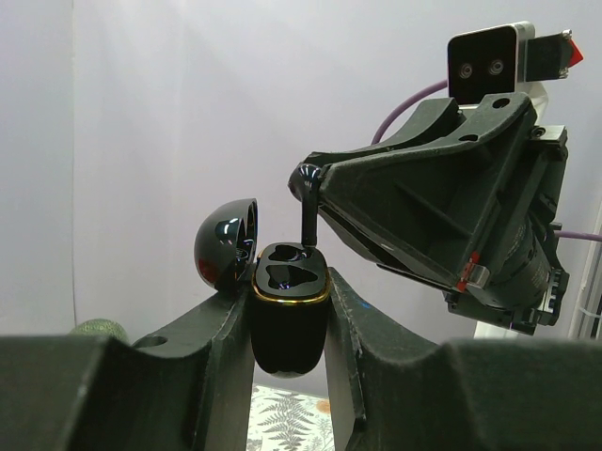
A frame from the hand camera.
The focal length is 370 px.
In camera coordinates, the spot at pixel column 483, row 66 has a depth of 21.4 centimeters.
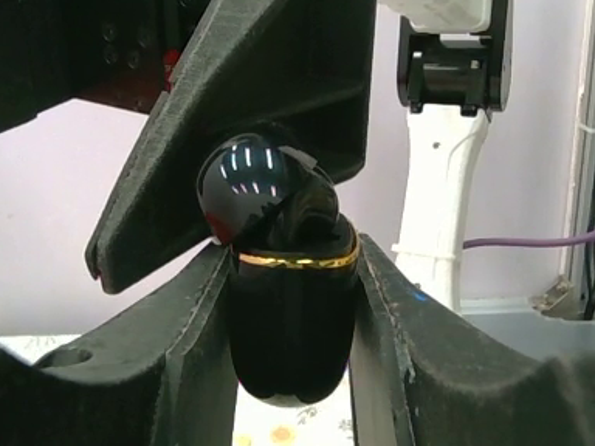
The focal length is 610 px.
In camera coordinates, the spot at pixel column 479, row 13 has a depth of 45.8 centimeters.
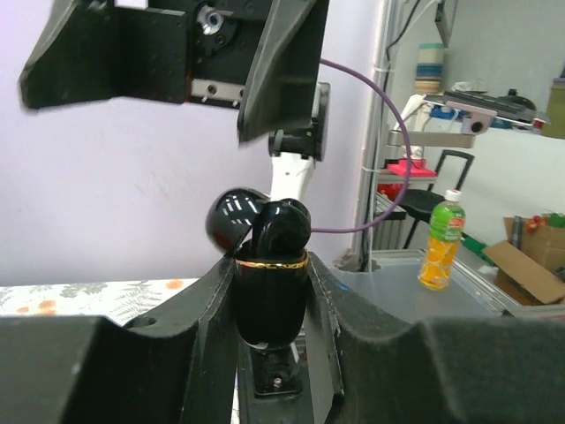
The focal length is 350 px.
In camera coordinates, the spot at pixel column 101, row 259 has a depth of 77.1 centimeters.
